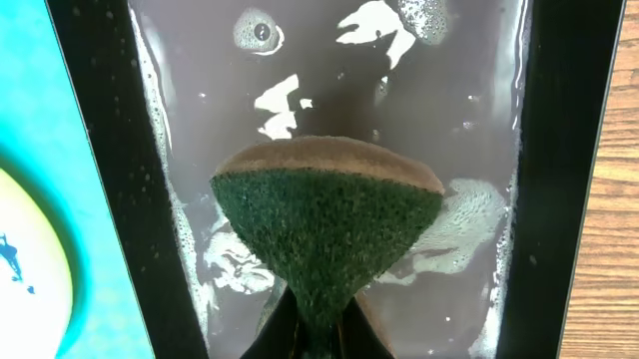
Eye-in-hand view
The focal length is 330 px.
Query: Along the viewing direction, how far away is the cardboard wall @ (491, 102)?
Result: no cardboard wall visible
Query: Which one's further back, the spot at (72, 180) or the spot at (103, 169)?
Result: the spot at (72, 180)
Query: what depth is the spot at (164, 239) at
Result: about 163mm
